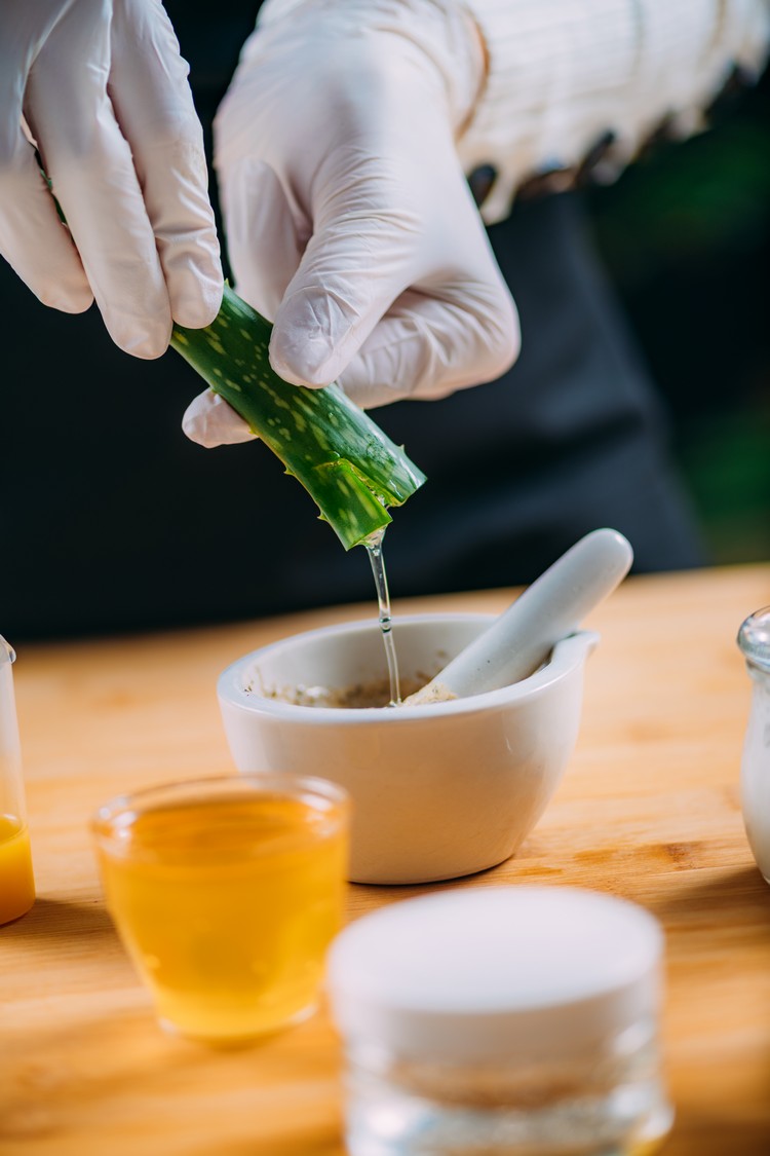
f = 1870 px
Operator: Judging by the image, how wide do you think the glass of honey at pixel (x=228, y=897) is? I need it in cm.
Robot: 6 centimetres
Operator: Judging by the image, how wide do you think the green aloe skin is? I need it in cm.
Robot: 3 centimetres
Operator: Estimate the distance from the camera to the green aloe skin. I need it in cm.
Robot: 56 centimetres
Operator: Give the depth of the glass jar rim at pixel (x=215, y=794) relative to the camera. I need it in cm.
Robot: 47 centimetres
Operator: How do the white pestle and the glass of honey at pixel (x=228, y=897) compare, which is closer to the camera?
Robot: the glass of honey
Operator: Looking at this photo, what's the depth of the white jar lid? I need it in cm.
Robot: 39 centimetres
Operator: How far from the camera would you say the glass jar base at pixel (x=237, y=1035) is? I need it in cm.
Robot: 45 centimetres
